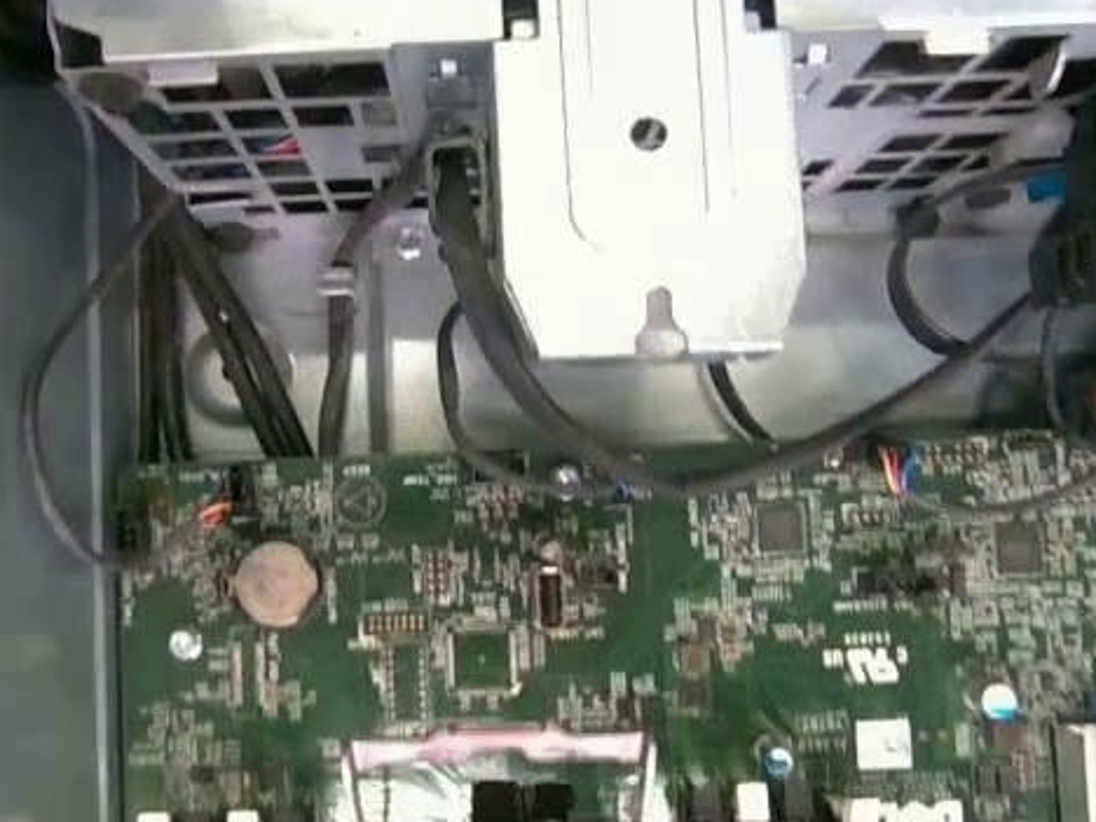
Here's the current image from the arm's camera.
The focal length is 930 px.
Of the silver metal cage at pixel (x=654, y=120) and the small round battery at pixel (x=272, y=584), which one is farther from the camera? small round battery
Would the small round battery at pixel (x=272, y=584) make it through a 1 centimeter-wide passage? Return a boolean. False
